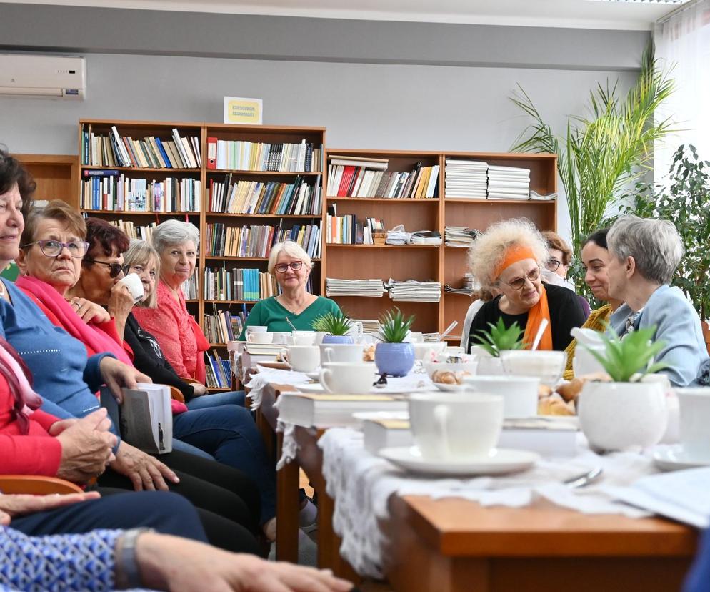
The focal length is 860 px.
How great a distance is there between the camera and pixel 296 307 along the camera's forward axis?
461 centimetres

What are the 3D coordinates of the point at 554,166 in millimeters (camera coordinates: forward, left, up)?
(6254, -1448, 940)

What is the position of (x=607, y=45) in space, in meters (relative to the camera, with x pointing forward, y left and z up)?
(6.44, -1.89, 1.87)

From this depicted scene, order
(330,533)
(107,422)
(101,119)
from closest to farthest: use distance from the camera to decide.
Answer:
1. (330,533)
2. (107,422)
3. (101,119)

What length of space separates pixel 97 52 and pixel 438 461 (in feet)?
19.6

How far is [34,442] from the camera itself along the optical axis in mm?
1567

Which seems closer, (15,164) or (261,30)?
(15,164)

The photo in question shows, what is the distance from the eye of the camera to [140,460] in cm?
187

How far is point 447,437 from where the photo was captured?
835 mm

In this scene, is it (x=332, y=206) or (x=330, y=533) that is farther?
(x=332, y=206)

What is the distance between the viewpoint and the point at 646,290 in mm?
2650

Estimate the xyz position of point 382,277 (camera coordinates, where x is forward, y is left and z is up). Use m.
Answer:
(6.38, -0.20, 0.13)

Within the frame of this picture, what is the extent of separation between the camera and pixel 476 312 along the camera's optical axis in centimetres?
384

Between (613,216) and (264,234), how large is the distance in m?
2.41

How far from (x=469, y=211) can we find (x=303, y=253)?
2.15 m

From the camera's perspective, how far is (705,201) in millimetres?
5000

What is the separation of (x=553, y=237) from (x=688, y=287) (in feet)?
2.64

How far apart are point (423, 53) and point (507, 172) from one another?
3.48 ft

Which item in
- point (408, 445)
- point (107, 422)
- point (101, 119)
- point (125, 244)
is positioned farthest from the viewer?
point (101, 119)

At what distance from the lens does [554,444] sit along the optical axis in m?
0.96

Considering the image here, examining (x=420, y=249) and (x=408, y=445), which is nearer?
(x=408, y=445)

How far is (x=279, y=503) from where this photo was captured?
2010 millimetres

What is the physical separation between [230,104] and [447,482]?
5539 millimetres
